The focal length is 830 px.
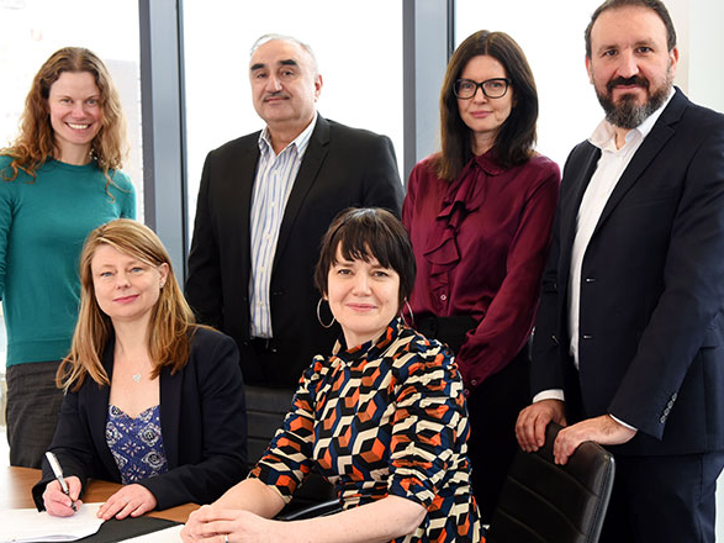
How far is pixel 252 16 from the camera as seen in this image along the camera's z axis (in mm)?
3727

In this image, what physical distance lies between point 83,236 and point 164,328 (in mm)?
739

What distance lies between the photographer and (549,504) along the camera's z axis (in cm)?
164

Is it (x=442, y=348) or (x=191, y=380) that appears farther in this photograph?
(x=191, y=380)

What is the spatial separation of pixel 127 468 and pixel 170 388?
0.23 meters

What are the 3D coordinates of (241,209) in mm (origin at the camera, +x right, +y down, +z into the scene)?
(-390, -201, 2672)

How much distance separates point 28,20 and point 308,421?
3402mm

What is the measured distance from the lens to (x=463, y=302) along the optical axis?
2226mm

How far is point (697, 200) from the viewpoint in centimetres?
174

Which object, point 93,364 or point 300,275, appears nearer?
point 93,364

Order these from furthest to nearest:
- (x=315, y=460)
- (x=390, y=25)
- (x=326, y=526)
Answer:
(x=390, y=25) > (x=315, y=460) > (x=326, y=526)

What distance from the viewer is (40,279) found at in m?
2.70

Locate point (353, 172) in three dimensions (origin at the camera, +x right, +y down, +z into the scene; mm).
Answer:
(-27, -307, 2566)

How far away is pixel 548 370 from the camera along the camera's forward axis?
2029 mm

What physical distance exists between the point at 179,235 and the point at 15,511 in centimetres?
222

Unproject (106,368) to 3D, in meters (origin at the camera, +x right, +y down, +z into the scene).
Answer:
(-0.66, 0.25, 2.13)

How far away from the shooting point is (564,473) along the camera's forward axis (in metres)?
1.63

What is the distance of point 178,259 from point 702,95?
2.50 m

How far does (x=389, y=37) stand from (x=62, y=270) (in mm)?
1490

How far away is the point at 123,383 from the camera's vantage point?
210cm

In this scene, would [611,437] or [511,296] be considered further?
[511,296]

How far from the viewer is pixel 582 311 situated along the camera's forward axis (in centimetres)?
191

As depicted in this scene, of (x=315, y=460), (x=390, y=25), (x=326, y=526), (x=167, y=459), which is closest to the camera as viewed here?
(x=326, y=526)
